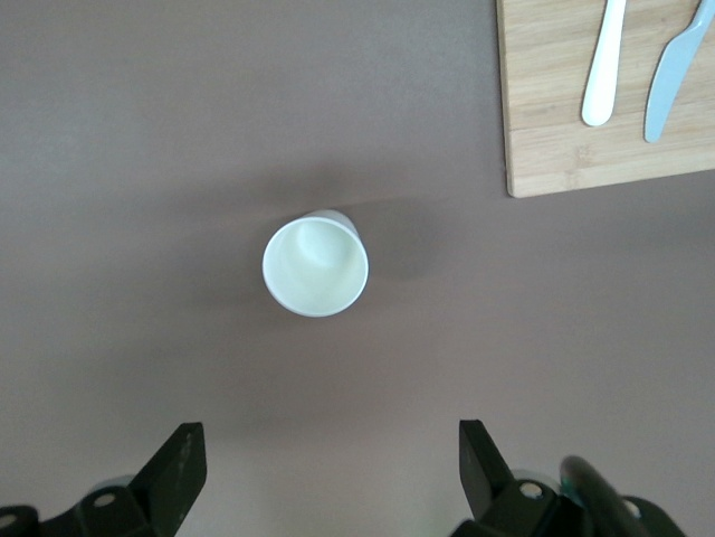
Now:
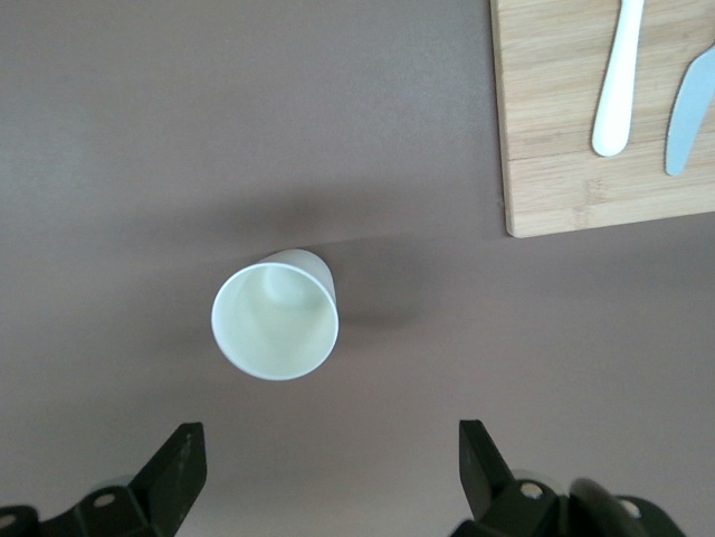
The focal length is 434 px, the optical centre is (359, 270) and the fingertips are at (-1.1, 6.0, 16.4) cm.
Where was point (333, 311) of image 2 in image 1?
[364, 259]
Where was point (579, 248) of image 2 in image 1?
[570, 207]
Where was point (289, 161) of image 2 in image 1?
[320, 132]
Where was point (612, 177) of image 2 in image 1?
[599, 144]
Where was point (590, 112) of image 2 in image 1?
[580, 87]
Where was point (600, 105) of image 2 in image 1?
[589, 81]
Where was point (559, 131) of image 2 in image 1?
[553, 104]
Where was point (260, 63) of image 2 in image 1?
[295, 46]
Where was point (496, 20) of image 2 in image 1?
[501, 7]
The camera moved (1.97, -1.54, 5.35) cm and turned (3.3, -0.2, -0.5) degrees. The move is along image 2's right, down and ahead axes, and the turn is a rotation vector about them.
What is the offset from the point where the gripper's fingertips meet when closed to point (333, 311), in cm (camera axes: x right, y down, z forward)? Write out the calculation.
In image 1: (364, 259)
Lens distortion: small
With the camera's turn undone = (364, 259) rotated by (-3.3, 0.2, 0.5) degrees = (366, 284)
Shift in x = 366 - 333 = 33 px
Pixels from centre = 366 - 359 = 7 px
Depth = (focal length * move right - pixels from centre * move ahead) / shift = (434 * 1.97 - 7 * 5.35) / 33 = (854.98 - 37.45) / 33 = 817.53 / 33 = 24.8 cm
Right of the camera = (x - centre x) * depth / focal length = (333 - 359) * 24.8 / 434 = -1.5 cm
Down from the camera = (y - centre y) * depth / focal length = (311 - 270) * 24.8 / 434 = 2.3 cm
Offset = (right, down, depth) - fingertips = (-1.5, 2.3, 24.8) - (-1.1, 6.0, 16.4) = (-0.4, -3.7, 8.4) cm
Is that point where the fingertips would close? no
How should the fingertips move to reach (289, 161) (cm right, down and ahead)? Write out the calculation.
In image 1: (320, 132)
Lens distortion: small
With the camera's turn undone = (320, 132) rotated by (-3.3, 0.2, 0.5) degrees = (323, 159)
Shift in x = 323 - 289 = 34 px
Pixels from centre = 323 - 359 = -36 px
Depth = (focal length * move right - pixels from centre * move ahead) / shift = (434 * 1.97 - (-36) * 5.35) / 34 = (854.98 - (-192.6)) / 34 = 1047.58 / 34 = 30.8 cm
Right of the camera = (x - centre x) * depth / focal length = (289 - 359) * 30.8 / 434 = -5.0 cm
Down from the camera = (y - centre y) * depth / focal length = (161 - 270) * 30.8 / 434 = -7.7 cm
Offset = (right, down, depth) - fingertips = (-5.0, -7.7, 30.8) - (-1.1, 6.0, 16.4) = (-3.9, -13.7, 14.4) cm
Is that point where the fingertips would close? no
